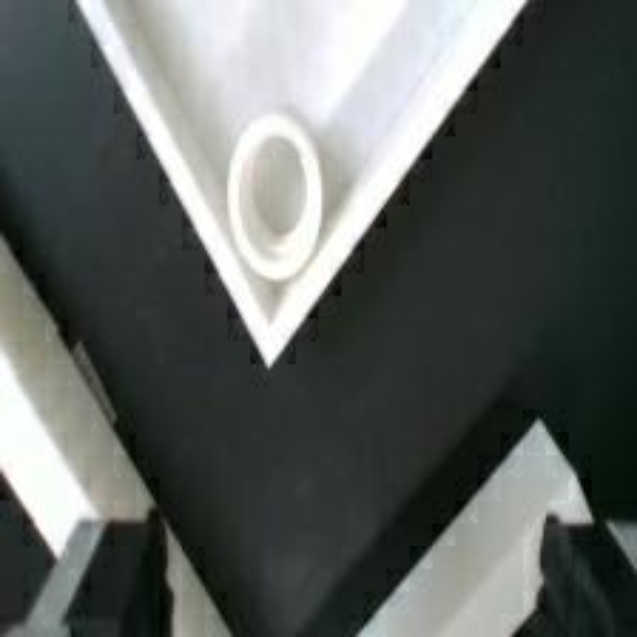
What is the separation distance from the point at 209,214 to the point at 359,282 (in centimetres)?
6.7

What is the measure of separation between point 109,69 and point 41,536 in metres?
0.124

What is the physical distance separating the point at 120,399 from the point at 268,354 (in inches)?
3.20

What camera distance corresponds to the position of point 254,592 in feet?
0.695

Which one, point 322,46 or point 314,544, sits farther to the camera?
point 314,544

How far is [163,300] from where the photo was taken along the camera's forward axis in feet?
0.611

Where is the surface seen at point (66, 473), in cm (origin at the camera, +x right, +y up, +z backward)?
(-9.7, -3.4, -17.0)

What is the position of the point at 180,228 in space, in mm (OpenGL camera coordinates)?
(-58, 19, -182)

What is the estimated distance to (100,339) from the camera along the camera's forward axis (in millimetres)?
188

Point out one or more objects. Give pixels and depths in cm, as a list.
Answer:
- black table (371, 427): 19.9 cm
- white tray (371, 115): 17.3 cm

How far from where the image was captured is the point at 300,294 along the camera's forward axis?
14.9cm

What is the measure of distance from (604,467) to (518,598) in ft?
0.189

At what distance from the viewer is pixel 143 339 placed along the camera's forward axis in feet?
0.620

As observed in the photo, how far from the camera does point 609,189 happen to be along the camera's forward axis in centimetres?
18.3

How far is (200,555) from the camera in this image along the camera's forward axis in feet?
0.681

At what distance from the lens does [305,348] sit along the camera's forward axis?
7.57 inches

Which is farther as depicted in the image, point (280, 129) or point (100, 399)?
point (100, 399)

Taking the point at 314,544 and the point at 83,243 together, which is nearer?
the point at 83,243
